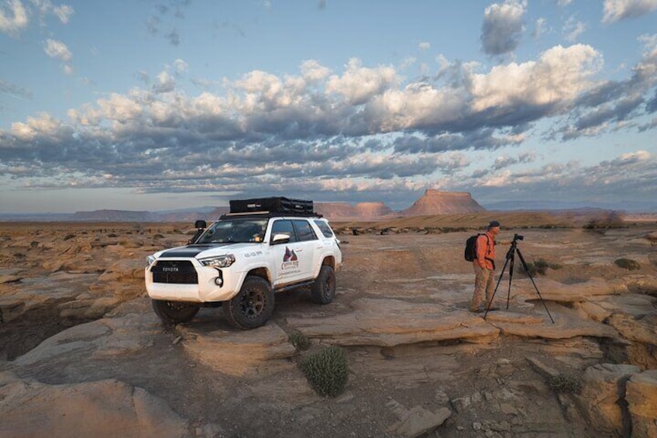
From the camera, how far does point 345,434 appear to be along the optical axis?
6.00 meters

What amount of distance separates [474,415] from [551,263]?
42.5ft

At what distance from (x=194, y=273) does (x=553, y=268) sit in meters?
15.5

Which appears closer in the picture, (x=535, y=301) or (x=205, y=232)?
(x=205, y=232)

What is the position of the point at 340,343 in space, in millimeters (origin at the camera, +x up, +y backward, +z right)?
(-2463, -8047, 237)

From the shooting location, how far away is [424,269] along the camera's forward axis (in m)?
17.1

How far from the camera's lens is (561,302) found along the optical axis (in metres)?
11.4

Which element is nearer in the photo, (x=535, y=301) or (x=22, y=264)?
(x=535, y=301)

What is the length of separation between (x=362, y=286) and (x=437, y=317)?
4.68 m

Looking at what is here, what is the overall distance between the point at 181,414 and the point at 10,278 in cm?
1319

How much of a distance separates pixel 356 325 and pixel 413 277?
22.4ft

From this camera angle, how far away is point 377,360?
8.02 m

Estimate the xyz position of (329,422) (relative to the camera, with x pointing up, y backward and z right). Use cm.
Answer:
(-308, -616, 2)

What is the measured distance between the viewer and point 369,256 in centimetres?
1862

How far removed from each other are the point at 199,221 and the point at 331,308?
3892 millimetres

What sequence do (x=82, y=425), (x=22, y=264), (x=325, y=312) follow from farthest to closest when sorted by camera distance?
1. (x=22, y=264)
2. (x=325, y=312)
3. (x=82, y=425)

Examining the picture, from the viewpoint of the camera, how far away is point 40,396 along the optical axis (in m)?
5.58

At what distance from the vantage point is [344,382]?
23.0ft

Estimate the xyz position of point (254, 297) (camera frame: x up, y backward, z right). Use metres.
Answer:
(-1.55, -8.05, -1.46)

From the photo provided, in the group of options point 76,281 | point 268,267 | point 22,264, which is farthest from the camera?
point 22,264

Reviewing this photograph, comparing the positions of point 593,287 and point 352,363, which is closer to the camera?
point 352,363

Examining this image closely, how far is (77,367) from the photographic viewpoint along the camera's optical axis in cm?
682

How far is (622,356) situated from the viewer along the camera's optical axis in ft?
29.6
